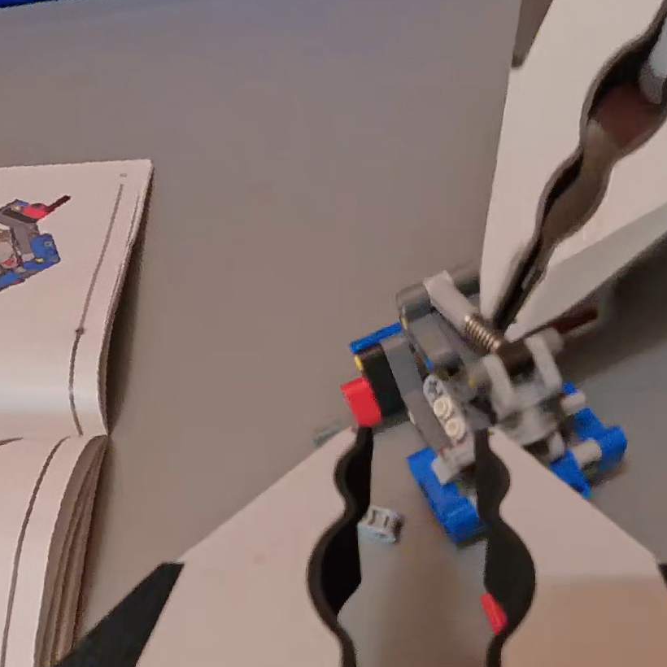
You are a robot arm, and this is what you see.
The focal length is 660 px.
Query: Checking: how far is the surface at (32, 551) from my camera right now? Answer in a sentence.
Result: From the viewpoint of this photo, the surface at (32, 551) is 7.1 inches away.
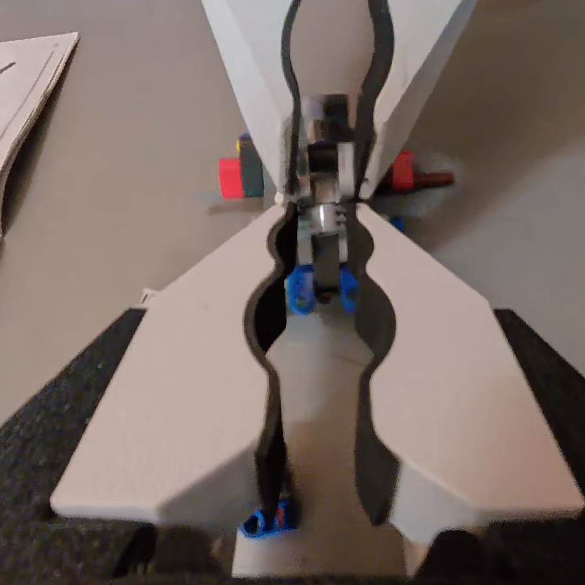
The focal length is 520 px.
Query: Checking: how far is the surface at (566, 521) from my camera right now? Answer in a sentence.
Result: From the viewpoint of this photo, the surface at (566, 521) is 2.5 inches away.
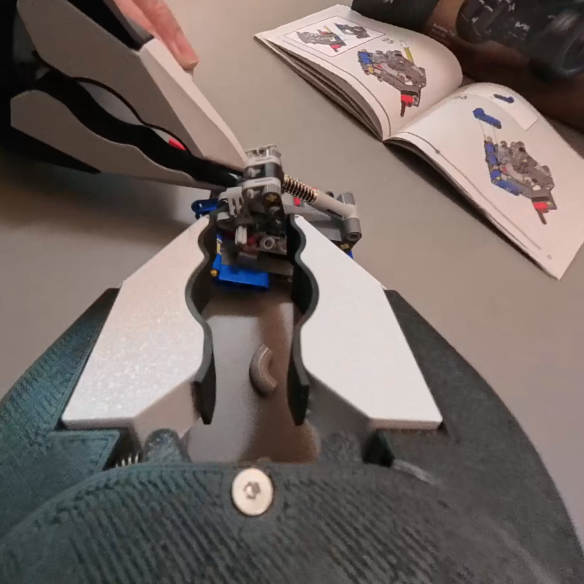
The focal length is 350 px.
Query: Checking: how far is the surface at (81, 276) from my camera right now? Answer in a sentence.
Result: From the viewpoint of this photo, the surface at (81, 276) is 6.2 inches away.
